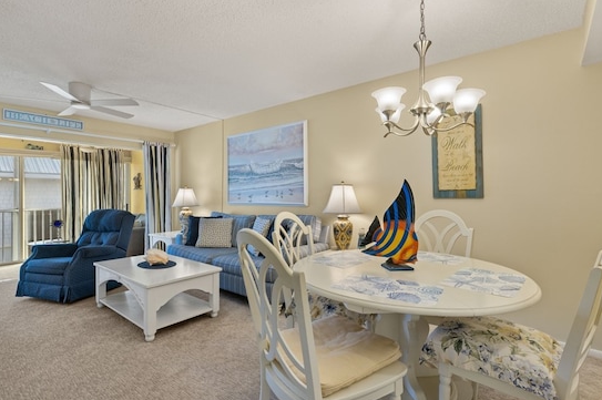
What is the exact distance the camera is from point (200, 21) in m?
2.04

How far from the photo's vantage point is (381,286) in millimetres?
1353

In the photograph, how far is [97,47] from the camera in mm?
2359

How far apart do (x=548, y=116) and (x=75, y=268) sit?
4.47 metres

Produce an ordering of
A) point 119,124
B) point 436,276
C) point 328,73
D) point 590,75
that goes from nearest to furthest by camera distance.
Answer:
point 436,276 → point 590,75 → point 328,73 → point 119,124

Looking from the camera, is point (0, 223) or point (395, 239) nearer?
point (395, 239)

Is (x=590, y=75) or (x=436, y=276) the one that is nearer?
(x=436, y=276)

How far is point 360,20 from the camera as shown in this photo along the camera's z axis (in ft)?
6.71

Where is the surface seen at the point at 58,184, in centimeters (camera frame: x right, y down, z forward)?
(-445, -29, 544)

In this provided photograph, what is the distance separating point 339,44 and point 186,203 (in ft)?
11.6

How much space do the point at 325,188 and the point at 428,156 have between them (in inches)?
47.5

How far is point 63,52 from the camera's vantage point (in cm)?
242

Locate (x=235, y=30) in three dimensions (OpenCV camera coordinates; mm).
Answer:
(-472, -1223, 2151)

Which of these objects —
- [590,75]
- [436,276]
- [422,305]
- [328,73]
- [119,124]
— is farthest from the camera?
[119,124]

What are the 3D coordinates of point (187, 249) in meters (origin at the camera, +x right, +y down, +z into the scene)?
(-1.42, 0.62, 3.76)

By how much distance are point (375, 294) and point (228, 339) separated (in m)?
1.58

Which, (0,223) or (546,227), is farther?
(0,223)

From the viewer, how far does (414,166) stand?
289cm

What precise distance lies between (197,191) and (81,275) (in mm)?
2288

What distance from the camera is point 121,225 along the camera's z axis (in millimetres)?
3618

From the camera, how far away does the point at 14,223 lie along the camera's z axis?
5008 mm

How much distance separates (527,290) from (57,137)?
5.36 meters

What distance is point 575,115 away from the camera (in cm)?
218
